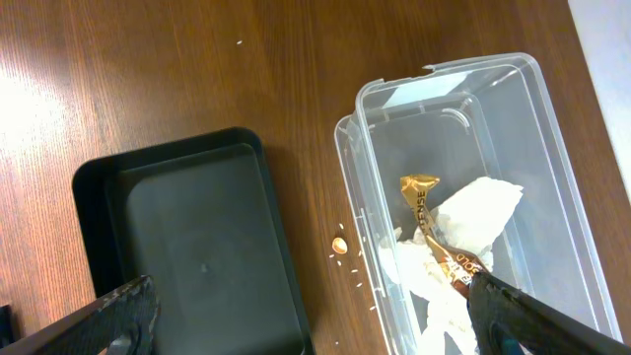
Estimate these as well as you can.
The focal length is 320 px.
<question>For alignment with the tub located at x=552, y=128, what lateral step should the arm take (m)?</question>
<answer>0.23 metres right</answer>
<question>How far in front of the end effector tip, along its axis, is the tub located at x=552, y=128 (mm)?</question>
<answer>228 millimetres</answer>
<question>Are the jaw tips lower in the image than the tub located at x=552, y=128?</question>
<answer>yes</answer>
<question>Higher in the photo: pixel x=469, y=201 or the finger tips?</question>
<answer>pixel x=469, y=201</answer>
